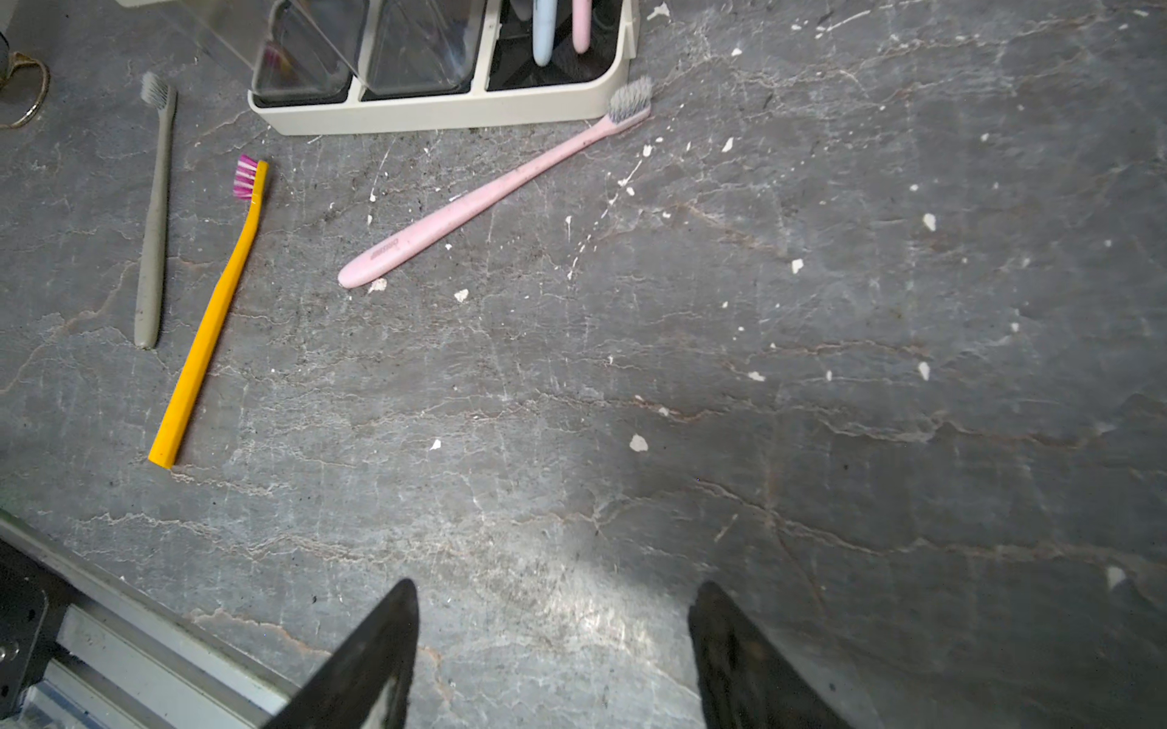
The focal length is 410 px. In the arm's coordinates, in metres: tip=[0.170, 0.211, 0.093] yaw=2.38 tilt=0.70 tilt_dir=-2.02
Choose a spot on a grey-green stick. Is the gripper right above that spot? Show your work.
Grey-green stick: pixel (160, 95)
Spot straight below the gripper: (614, 532)
Gap right in the image ≈ -0.313 m
Gap up in the image ≈ 0.259 m
Image right, in the arm's axes = (cos(yaw), sin(yaw)) = (cos(2.38), sin(2.38)) = (-0.724, 0.690)
Image up, in the arm's axes = (-sin(yaw), cos(yaw)) = (-0.690, -0.724)
Move = gap right * image right + gap up * image up = -0.313 * (-0.724, 0.690) + 0.259 * (-0.690, -0.724) = (0.048, -0.403) m
New position = tip + move = (0.170, 0.211) + (0.048, -0.403) = (0.218, -0.192) m
Length of the move = sqrt(0.048^2 + (-0.403)^2) = 0.406 m
Lined up (within 0.02 m)? 0.406 >= 0.02, so no
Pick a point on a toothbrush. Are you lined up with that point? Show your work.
Toothbrush: pixel (629, 104)
Spot straight below the gripper: (614, 532)
Gap right in the image ≈ 0.012 m
Gap up in the image ≈ 0.180 m
Image right, in the arm's axes = (cos(yaw), sin(yaw)) = (cos(2.38), sin(2.38)) = (-0.724, 0.690)
Image up, in the arm's axes = (-sin(yaw), cos(yaw)) = (-0.690, -0.724)
Move = gap right * image right + gap up * image up = 0.012 * (-0.724, 0.690) + 0.180 * (-0.690, -0.724) = (-0.133, -0.122) m
New position = tip + move = (0.170, 0.211) + (-0.133, -0.122) = (0.037, 0.089) m
Length of the move = sqrt((-0.133)^2 + (-0.122)^2) = 0.180 m
Lined up (within 0.02 m)? 0.180 >= 0.02, so no
